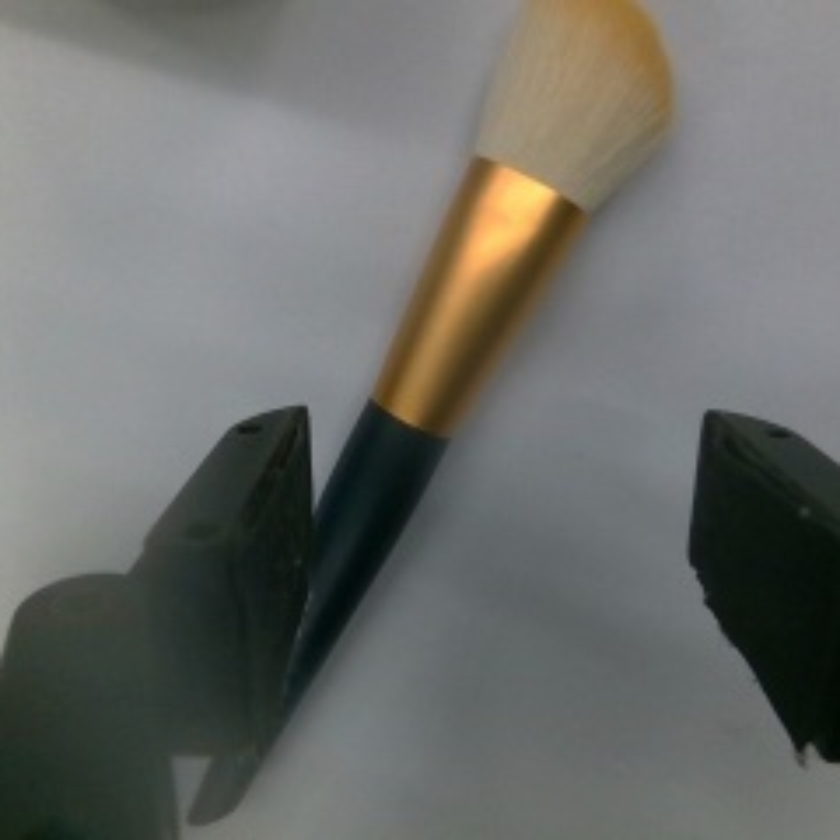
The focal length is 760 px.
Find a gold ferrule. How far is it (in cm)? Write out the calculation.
Location: (512, 225)
Edges: (411, 425), (534, 181)
Size in the image = √((534 − 411)² + (425 − 181)²) = 273 px
Physical size ≈ 4.7 cm
Depth = focal length × physical size ÷ size in the image = 760 × 4.7 ÷ 273 = 13.1 cm
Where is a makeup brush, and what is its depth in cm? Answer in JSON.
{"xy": [579, 110], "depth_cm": 12.3}
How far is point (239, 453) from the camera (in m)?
0.09
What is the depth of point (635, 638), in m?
0.15
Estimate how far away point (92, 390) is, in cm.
15.5
